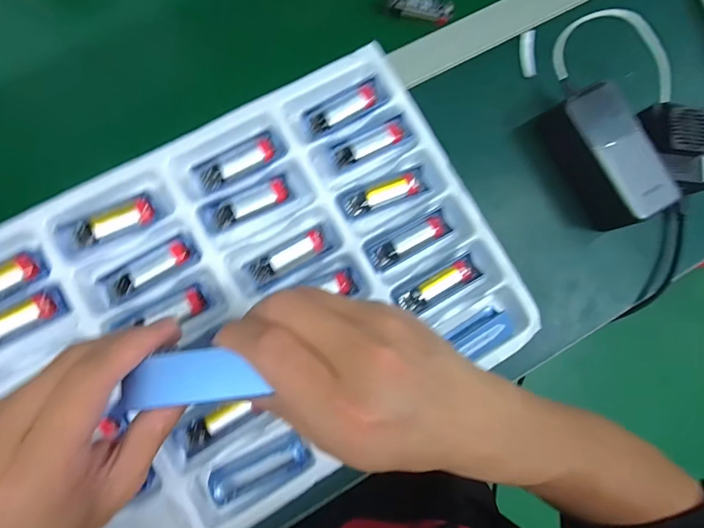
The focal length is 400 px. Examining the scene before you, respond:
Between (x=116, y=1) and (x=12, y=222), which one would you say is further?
(x=116, y=1)

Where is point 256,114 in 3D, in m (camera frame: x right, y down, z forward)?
(-0.086, -0.136, 0.359)

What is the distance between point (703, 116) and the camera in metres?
0.364

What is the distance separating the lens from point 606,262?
15.25 inches

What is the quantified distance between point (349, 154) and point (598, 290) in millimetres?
275

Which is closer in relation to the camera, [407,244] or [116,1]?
[407,244]

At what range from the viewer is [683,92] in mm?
475

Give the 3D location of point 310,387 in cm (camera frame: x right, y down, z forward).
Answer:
(-1.6, 4.7, 14.9)

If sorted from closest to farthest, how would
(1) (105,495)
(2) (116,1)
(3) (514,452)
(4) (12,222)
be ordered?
(1) (105,495)
(3) (514,452)
(4) (12,222)
(2) (116,1)

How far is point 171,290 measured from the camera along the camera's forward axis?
33.9cm

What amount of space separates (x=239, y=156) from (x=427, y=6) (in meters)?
0.242

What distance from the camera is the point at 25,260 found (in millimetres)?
327

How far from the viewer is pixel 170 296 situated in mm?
338

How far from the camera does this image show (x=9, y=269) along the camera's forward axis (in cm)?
33.5

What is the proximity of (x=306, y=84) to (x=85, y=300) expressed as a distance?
27.1cm

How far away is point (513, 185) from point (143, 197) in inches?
14.53

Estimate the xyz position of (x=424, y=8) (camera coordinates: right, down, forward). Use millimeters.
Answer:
(73, -256, 395)

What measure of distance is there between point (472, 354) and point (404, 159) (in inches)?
7.40

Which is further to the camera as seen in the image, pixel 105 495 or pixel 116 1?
pixel 116 1

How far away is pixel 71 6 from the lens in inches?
26.67

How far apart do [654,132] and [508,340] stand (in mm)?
239

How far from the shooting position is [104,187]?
0.340 meters

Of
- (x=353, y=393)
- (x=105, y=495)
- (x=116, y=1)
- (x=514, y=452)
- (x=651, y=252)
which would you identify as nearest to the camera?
(x=353, y=393)
